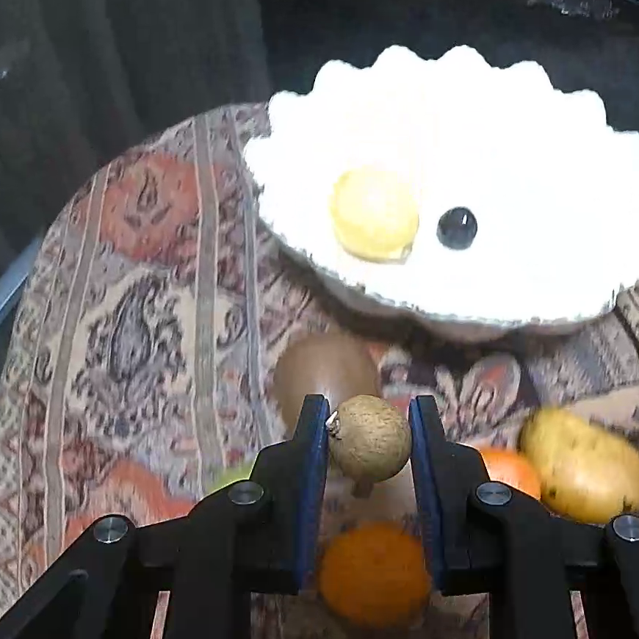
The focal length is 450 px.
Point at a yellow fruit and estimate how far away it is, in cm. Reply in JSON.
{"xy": [374, 214], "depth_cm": 26.3}
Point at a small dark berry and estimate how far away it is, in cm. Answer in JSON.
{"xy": [457, 229], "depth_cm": 28.7}
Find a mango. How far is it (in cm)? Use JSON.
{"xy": [585, 475], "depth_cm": 18.3}
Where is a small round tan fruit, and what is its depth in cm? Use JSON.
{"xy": [372, 438], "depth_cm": 10.6}
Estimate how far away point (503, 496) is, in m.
0.074
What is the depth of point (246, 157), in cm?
26.6
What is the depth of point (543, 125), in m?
0.345
